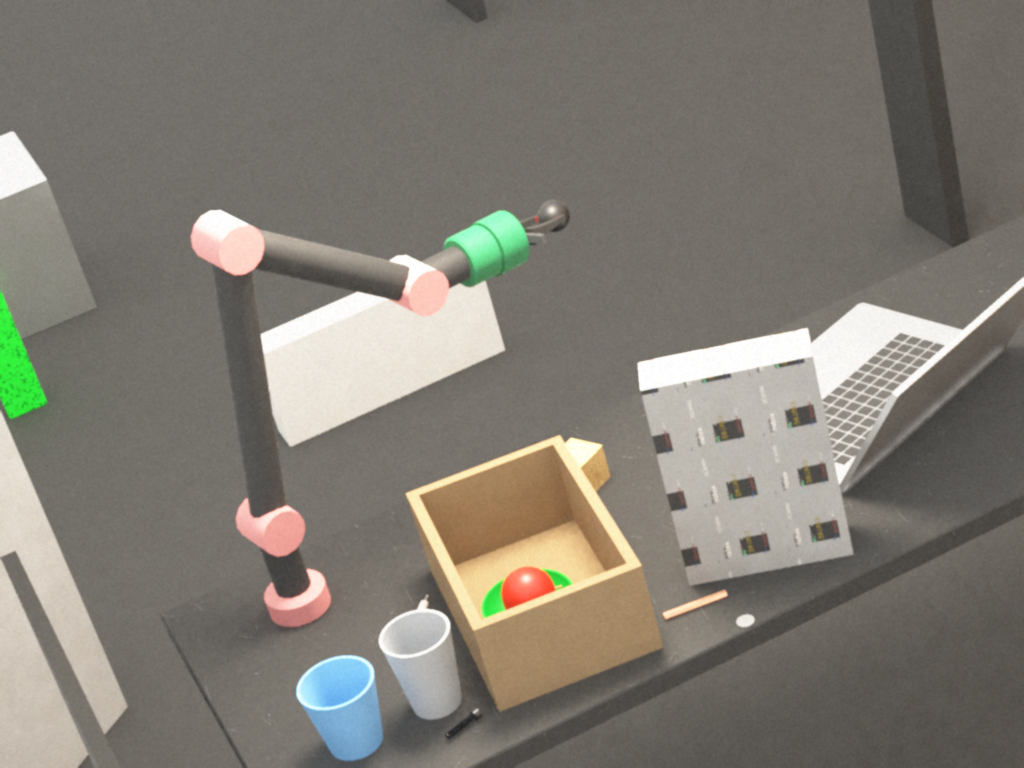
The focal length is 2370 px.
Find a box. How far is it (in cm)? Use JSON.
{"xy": [746, 457], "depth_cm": 267.0}
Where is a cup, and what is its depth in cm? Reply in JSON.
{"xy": [343, 706], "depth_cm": 259.6}
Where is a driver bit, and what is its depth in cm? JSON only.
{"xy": [695, 605], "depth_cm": 272.8}
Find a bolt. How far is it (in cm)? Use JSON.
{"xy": [464, 723], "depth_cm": 264.8}
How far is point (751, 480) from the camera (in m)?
2.687
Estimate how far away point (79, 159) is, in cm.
569.8
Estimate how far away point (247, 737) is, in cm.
273.2
